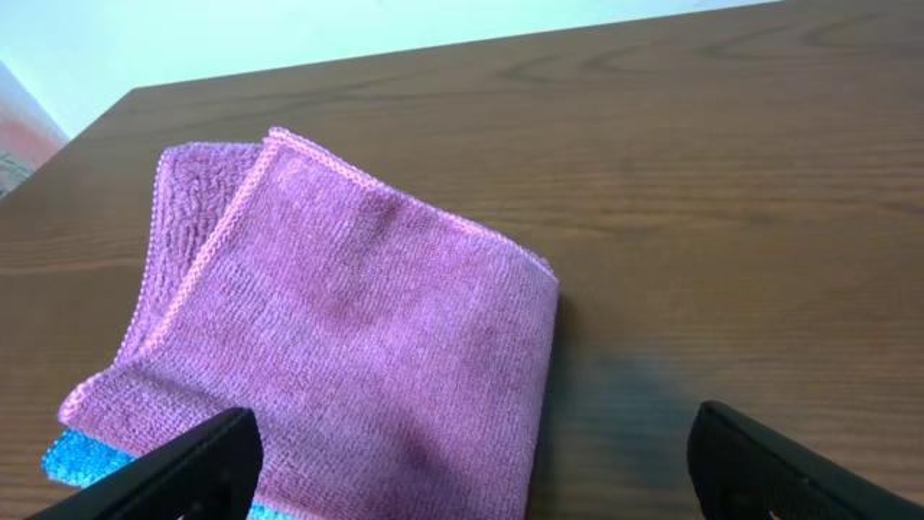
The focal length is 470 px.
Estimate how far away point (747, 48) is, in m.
0.448
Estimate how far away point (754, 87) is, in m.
0.400
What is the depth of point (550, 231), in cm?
32.0
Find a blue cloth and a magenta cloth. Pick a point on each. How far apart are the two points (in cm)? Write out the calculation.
Blue cloth: pixel (81, 461), depth ≈ 16.9 cm
Magenta cloth: pixel (344, 311), depth ≈ 17.3 cm
Difference in the image plane ≈ 11.0 cm
Depth difference = 17.3 − 16.9 = 0.4 cm
Straight-line distance = √(difference in the image plane² + depth difference²) = √(11.0² + 0.4²) = 11.0 cm
